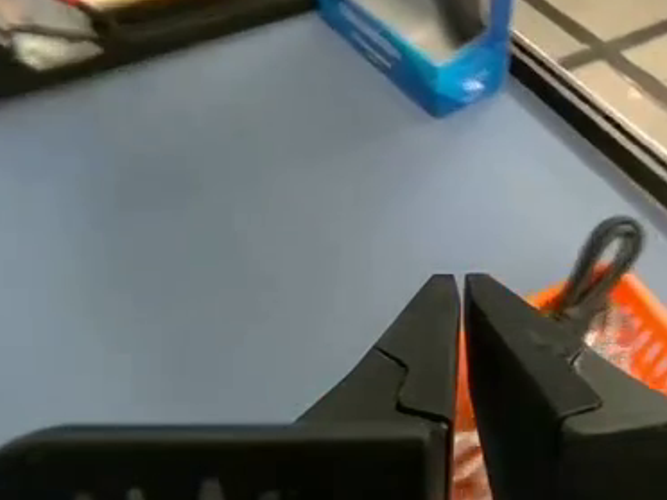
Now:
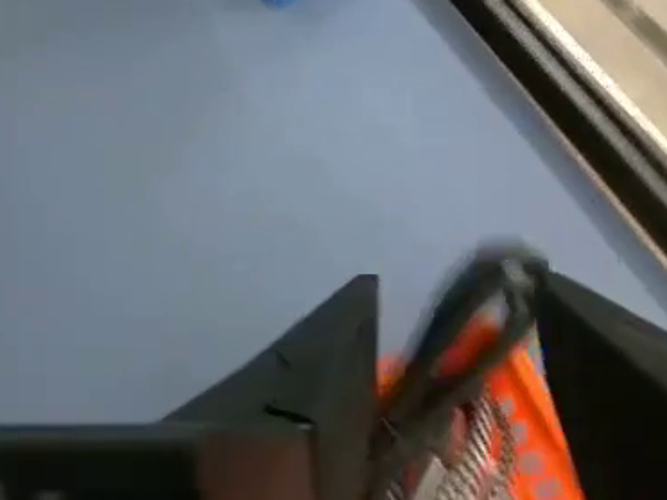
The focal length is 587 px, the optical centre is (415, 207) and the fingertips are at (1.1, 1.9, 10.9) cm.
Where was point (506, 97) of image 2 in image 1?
[601, 169]
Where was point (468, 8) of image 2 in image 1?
[568, 114]
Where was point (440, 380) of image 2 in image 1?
[584, 289]
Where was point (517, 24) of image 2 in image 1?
[605, 124]
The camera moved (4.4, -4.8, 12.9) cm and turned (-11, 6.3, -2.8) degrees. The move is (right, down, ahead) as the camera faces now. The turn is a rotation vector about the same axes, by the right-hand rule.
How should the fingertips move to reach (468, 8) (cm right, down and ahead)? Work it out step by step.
In image 1: (568, 114)
Lens distortion: small
With the camera's turn undone = (568, 114) rotated by (11, -6.3, 2.8) degrees = (514, 3)
Parallax in x = 514 − 468 = 46 px
Pixels from centre = 514 − 415 = 99 px
Depth = (focal length × move right − pixels from centre × move ahead) / parallax = (587 × 4.4 − 99 × 12.9) / 46 = (2582.8 − 1277.1) / 46 = 1305.7 / 46 = 28.4 cm
Right of the camera = (x − centre x) × depth / focal length = (468 − 415) × 28.4 / 587 = 2.6 cm
Down from the camera = (y − centre y) × depth / focal length = (8 − 207) × 28.4 / 587 = -9.6 cm
From the fingertips = (right, down, depth) − fingertips = (2.6, -9.6, 28.4) − (1.1, 1.9, 10.9) = (1.5, -11.5, 17.5) cm
If I closed now, would that point be between the fingertips? no
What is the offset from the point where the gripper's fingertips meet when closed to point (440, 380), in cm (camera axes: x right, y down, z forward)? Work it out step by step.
In image 1: (584, 289)
Lens distortion: small
With the camera's turn undone = (584, 289) rotated by (11, -6.3, 2.8) degrees = (513, 181)
Parallax in y = 181 − 380 = -199 px
Pixels from centre = 181 − 207 = -26 px
Depth = (focal length × move down − pixels from centre × move ahead) / parallax = (587 × (-4.8) − (-26) × 12.9) / (-199) = (-2817.6 − (-335.4)) / (-199) = -2482.2 / (-199) = 12.5 cm
Right of the camera = (x − centre x) × depth / focal length = (440 − 415) × 12.5 / 587 = 0.5 cm
Down from the camera = (y − centre y) × depth / focal length = (380 − 207) × 12.5 / 587 = 3.7 cm
From the fingertips = (right, down, depth) − fingertips = (0.5, 3.7, 12.5) − (1.1, 1.9, 10.9) = (-0.6, 1.8, 1.6) cm
If I closed now, would that point be between the fingertips? no
